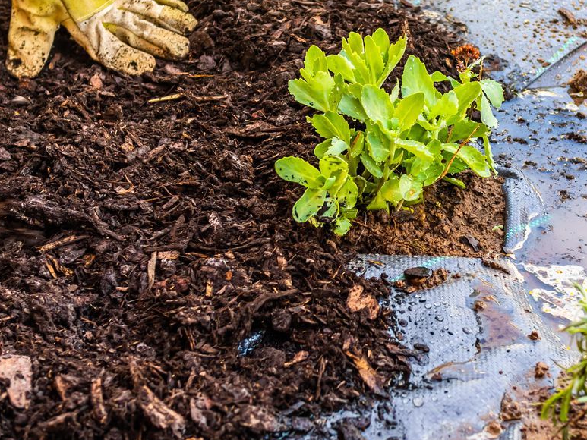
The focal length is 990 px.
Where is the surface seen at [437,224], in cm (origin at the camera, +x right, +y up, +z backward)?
(34, -1, -236)

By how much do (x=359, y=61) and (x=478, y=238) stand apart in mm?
548

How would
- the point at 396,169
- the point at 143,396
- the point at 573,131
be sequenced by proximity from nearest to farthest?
the point at 143,396
the point at 396,169
the point at 573,131

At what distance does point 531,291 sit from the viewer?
2216 mm

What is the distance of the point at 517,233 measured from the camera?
2.37 metres

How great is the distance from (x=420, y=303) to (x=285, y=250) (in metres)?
0.32

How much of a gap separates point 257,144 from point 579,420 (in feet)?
3.52

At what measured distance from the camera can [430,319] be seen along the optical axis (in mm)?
2131

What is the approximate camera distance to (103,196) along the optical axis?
2.37 metres

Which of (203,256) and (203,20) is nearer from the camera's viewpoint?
(203,256)

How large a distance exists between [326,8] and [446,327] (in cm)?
124

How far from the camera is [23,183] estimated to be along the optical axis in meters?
2.38

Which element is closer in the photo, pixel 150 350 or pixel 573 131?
pixel 150 350

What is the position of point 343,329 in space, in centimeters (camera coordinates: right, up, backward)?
(11, -22, -206)

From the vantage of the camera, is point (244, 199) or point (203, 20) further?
point (203, 20)

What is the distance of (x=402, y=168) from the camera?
2.24 meters

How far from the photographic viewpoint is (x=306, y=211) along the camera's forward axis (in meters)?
2.17

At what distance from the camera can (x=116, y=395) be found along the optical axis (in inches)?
74.6

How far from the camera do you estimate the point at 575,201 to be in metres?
2.47

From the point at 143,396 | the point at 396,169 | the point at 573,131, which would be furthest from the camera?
the point at 573,131

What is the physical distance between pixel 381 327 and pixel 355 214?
0.30 meters

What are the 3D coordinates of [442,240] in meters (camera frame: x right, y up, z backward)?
(0.35, -0.05, -2.33)

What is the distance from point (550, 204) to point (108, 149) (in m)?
1.11
